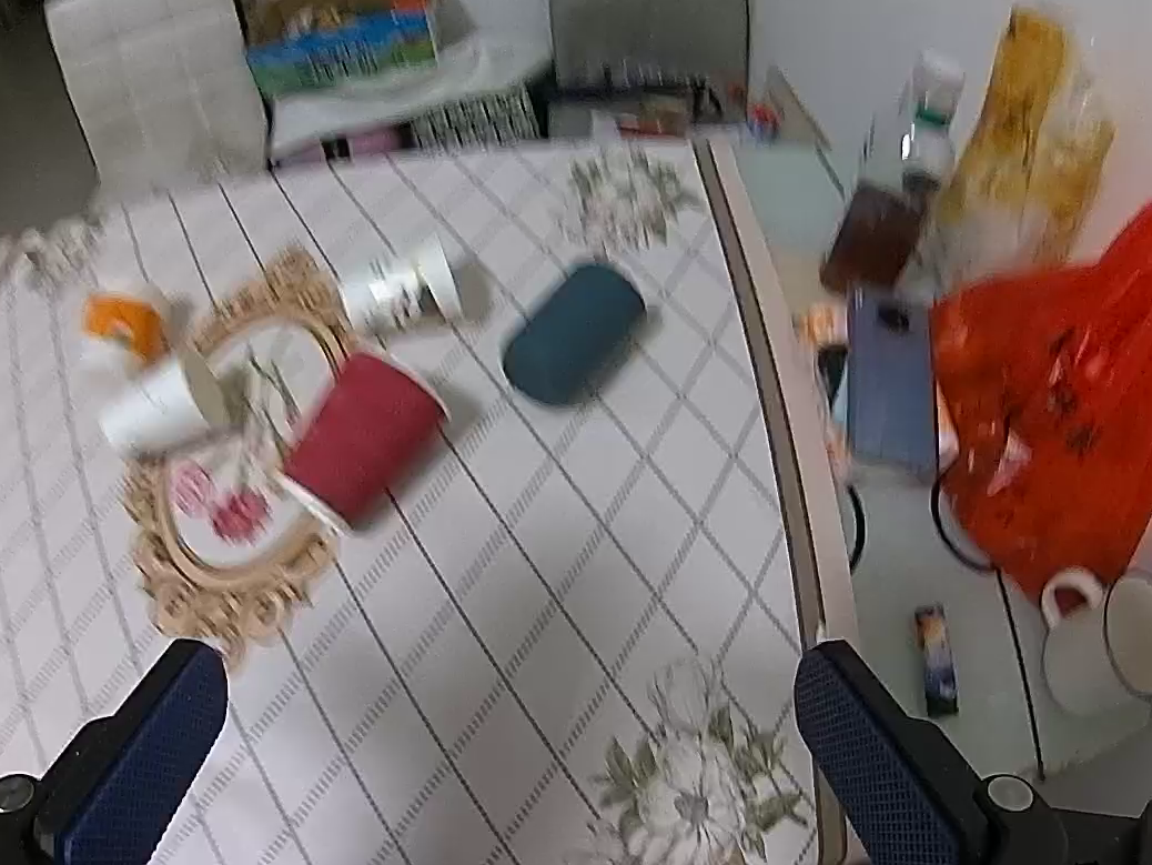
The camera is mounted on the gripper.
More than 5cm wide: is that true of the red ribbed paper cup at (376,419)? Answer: Yep.
